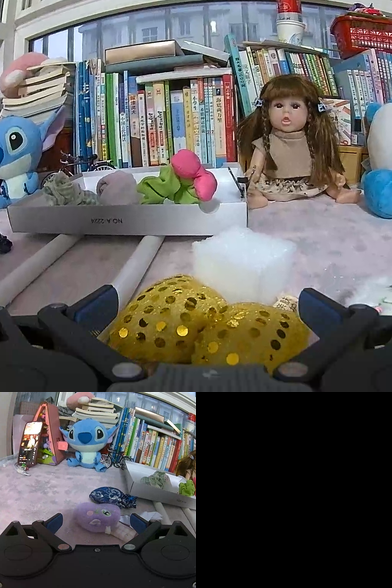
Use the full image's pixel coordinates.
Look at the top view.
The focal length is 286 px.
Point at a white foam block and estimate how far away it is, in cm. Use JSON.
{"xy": [243, 262], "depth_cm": 19.0}
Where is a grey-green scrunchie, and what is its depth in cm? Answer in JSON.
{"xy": [65, 192], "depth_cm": 30.6}
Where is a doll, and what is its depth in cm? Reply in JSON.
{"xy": [285, 148], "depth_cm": 46.1}
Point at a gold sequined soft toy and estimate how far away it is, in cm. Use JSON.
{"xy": [207, 326], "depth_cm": 14.8}
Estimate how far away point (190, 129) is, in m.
0.593
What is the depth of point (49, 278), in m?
0.240
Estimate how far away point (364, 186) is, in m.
0.396
